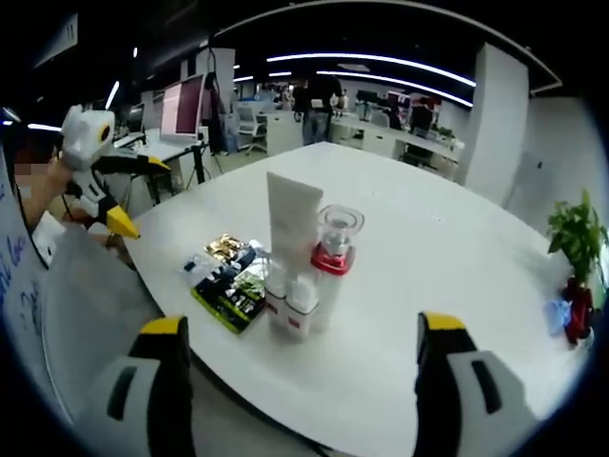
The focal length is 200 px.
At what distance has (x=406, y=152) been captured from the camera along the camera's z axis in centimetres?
266.5

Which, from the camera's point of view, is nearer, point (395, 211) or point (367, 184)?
point (395, 211)

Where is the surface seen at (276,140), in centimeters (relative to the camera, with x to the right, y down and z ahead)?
(-41.4, -135.5, 288.8)

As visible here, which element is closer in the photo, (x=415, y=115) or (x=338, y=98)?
(x=338, y=98)

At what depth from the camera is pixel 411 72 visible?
10.670ft

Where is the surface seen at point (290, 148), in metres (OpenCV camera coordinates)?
(-0.186, -1.194, 2.837)

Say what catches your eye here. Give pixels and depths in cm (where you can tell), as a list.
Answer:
- potted plant (577, 238)
- tall white tube (289, 224): 18.5 cm
- red collar (331, 262): 17.3 cm

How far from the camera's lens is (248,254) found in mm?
347

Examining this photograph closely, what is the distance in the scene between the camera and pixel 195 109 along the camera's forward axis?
48.5 cm

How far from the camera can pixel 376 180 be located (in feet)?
2.261

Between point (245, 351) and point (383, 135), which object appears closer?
point (245, 351)

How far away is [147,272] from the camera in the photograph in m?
0.283

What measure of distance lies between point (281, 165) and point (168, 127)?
1.649ft

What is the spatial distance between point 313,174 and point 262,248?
402 mm

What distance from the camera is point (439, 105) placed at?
337.2cm

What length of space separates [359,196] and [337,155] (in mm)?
437

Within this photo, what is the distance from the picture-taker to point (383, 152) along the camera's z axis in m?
2.121

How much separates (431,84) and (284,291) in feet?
18.453
